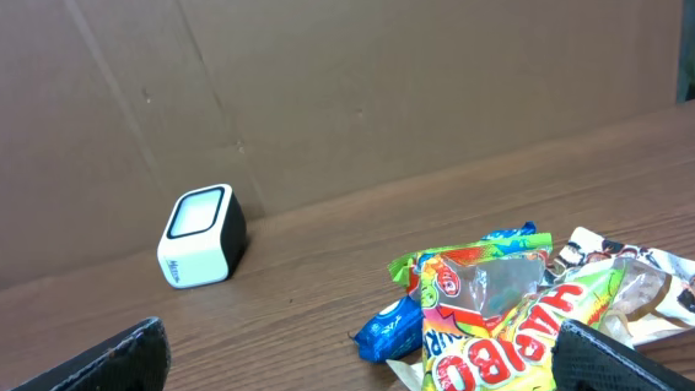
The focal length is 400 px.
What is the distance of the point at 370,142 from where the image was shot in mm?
617

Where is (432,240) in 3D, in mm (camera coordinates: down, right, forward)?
(53, 99, 459)

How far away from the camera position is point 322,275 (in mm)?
462

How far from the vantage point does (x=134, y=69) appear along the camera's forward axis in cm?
57.1

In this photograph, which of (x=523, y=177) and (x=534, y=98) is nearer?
(x=523, y=177)

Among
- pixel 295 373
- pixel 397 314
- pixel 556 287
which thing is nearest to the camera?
pixel 556 287

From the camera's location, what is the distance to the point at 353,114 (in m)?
0.598

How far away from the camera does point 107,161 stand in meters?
0.628

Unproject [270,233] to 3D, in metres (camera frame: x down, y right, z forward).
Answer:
(0.057, -0.114, 0.601)

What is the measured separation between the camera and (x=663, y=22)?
54.5 cm

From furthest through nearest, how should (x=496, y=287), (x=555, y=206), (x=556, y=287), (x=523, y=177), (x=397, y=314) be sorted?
1. (x=523, y=177)
2. (x=555, y=206)
3. (x=397, y=314)
4. (x=496, y=287)
5. (x=556, y=287)

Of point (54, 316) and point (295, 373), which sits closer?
point (295, 373)

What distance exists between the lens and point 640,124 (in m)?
0.569

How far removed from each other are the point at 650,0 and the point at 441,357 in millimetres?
601

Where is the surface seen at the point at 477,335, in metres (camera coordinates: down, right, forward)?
(0.084, 0.077, 0.235)

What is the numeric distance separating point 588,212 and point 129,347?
0.455 meters

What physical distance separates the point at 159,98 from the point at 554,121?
1.959 ft

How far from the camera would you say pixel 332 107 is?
0.594 meters

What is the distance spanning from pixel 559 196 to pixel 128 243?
66.9cm

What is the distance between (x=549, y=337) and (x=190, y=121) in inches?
21.78

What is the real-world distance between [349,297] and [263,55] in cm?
36.0

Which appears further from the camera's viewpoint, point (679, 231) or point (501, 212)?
point (501, 212)

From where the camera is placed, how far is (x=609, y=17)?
0.542 metres
